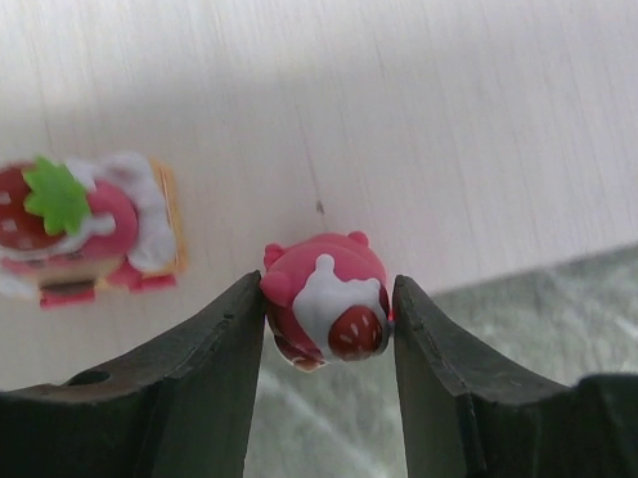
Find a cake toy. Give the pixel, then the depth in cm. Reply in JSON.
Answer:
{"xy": [72, 228], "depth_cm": 12.0}

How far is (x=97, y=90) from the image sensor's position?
0.184 metres

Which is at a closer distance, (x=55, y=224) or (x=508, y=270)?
(x=55, y=224)

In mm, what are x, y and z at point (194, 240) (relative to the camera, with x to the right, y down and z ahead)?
(-44, 1, 184)

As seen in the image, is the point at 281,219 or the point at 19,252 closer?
the point at 19,252

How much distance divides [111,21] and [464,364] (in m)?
0.175

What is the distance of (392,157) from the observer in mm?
190

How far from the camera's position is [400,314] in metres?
0.126

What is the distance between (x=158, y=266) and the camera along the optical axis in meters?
0.154

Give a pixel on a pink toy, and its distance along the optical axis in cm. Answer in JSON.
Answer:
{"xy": [326, 311], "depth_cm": 12.9}

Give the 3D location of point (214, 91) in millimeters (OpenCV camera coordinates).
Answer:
(-38, -54, 186)

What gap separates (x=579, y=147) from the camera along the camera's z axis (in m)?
0.195

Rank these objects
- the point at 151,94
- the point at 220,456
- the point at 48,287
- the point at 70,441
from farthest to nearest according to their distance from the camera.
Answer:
the point at 151,94, the point at 48,287, the point at 220,456, the point at 70,441

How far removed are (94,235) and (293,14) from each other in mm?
112

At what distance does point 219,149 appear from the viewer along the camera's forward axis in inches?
7.31

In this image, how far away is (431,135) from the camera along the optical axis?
19.1 centimetres

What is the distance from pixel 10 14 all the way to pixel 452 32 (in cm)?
16.3

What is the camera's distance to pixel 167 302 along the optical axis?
0.183 metres

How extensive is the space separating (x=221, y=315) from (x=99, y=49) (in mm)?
127
